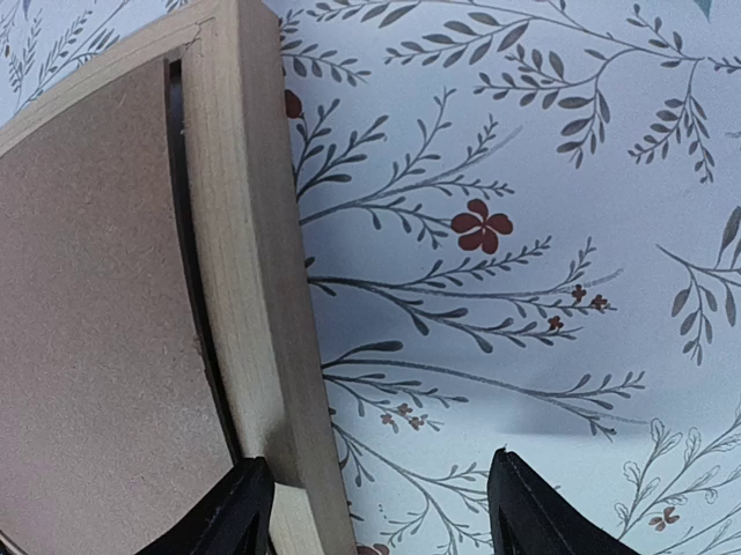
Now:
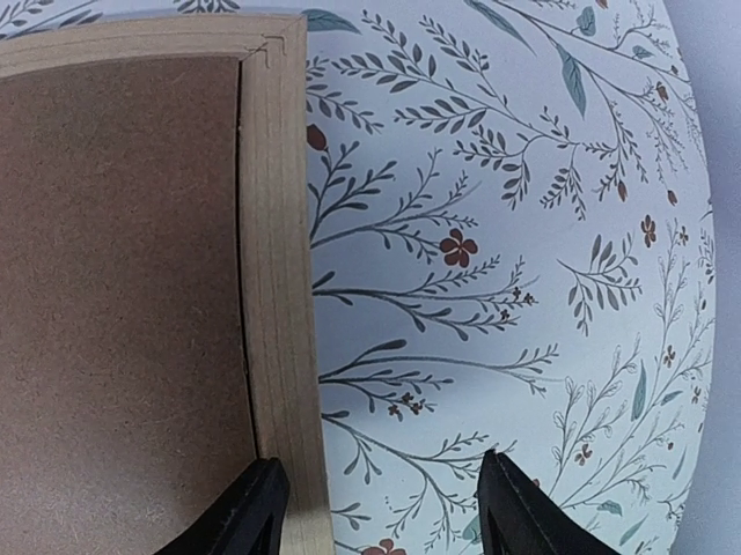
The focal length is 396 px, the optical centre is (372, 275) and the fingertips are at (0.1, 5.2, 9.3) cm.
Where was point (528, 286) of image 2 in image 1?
[600, 284]
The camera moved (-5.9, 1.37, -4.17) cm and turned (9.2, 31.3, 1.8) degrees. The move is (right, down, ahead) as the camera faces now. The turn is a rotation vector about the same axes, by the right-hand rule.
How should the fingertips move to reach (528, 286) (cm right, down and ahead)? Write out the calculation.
In image 1: (600, 284)
Lens distortion: large, but it has little effect on this depth
Without the rotation = (600, 284) rotated by (-9.2, -31.3, -1.8) degrees = (365, 341)
Parallax in x = 365 - 528 = -163 px
Pixels from centre = 365 - 372 = -7 px
Depth = (focal length · move right - pixels from centre · move ahead) / parallax = (396 · (-5.9) - (-7) · (-4.17)) / (-163) = (-2336.4 - 29.19) / (-163) = -2365.59 / (-163) = 14.5 cm
Right of the camera ≈ 6.0 cm
Down from the camera ≈ 0.4 cm
From the fingertips = (right, down, depth) - fingertips = (6.0, 0.4, 14.5) - (0.1, 5.2, 9.3) = (5.9, -4.8, 5.2) cm
Is that point where the fingertips would close? no
